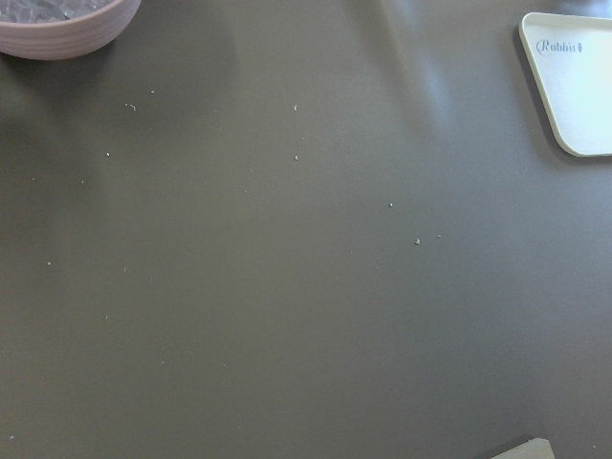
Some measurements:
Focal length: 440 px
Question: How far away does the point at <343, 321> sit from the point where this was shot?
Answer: about 42.7 cm

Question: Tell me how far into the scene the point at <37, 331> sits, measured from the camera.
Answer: about 35.5 cm

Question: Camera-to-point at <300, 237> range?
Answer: about 44.0 cm

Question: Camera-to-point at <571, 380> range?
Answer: about 47.8 cm

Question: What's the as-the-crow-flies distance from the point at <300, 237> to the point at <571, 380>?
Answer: about 33.2 cm

